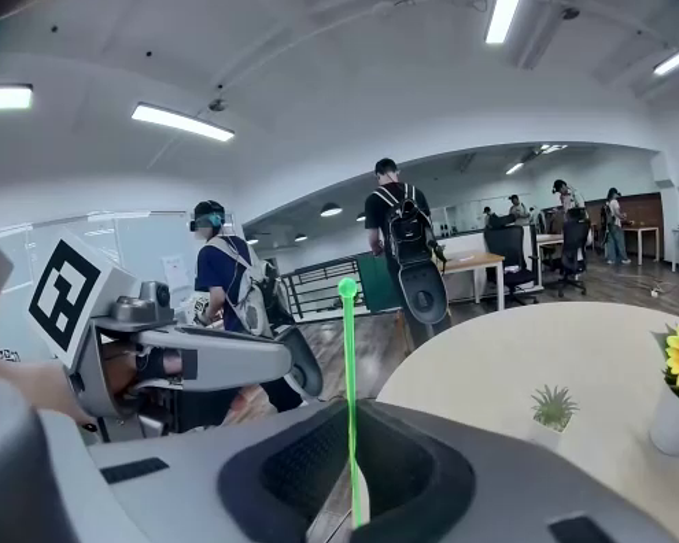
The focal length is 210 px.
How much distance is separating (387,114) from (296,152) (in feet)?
4.732

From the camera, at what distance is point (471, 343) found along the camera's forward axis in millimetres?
482

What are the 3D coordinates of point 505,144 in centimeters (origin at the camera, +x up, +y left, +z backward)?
(176.8, -212.8, -207.3)

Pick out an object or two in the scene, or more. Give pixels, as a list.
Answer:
- stick (351, 398)

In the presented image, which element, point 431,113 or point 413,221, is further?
point 431,113

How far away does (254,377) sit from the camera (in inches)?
4.91

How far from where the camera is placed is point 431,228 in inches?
53.40

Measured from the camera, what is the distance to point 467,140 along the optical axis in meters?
2.253

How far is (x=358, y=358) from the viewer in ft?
6.328

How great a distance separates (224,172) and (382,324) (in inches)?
144.38

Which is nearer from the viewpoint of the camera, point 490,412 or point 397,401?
point 490,412

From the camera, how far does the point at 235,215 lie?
3.616m

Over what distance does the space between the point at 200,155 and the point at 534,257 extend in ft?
16.349

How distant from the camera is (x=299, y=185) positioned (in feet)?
10.407

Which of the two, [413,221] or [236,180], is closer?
[413,221]

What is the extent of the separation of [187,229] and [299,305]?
2.226 metres

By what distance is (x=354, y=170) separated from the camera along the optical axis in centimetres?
284.8

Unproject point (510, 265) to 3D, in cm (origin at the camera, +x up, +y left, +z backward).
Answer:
(12.9, -203.0, -200.8)
